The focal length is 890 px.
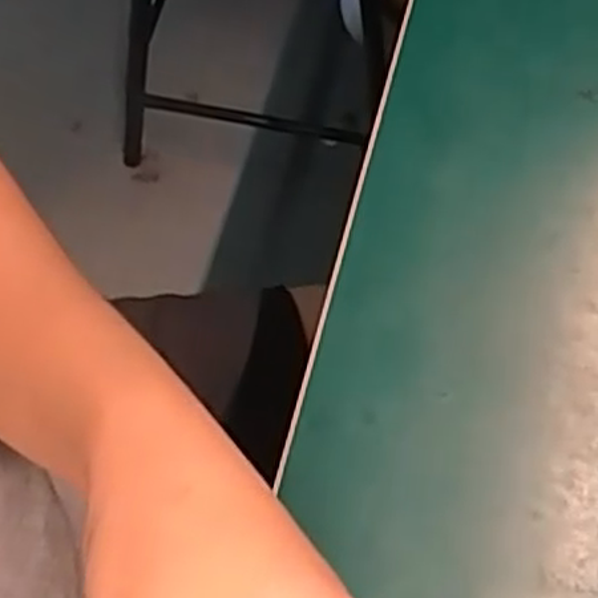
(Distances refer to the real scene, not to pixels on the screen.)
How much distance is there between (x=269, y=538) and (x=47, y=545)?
0.155 m

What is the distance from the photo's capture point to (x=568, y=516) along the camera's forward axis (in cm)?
31.5

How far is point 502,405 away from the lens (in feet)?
1.085

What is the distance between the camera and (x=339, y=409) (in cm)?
33.1

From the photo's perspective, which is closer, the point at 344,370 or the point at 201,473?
the point at 201,473

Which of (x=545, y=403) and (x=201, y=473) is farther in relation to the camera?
(x=545, y=403)

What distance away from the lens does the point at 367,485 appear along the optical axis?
0.323 m

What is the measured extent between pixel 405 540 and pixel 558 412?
0.073 metres

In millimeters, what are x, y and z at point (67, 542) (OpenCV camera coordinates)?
(-87, 92, 365)

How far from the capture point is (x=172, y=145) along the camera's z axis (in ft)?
3.862

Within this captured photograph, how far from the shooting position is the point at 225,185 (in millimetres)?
1188

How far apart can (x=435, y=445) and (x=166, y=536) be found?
129mm

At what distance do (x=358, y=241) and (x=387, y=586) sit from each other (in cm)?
13.1

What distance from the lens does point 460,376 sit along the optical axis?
13.23 inches

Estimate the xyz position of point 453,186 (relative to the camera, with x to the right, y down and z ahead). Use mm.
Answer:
(66, -48, 374)

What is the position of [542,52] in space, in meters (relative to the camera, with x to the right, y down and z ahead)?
(0.113, -0.114, 0.396)

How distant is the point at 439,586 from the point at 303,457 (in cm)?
6.4

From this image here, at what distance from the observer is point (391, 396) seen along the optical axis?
33.4cm

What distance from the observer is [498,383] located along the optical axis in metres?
0.334

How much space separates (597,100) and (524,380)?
13.9cm
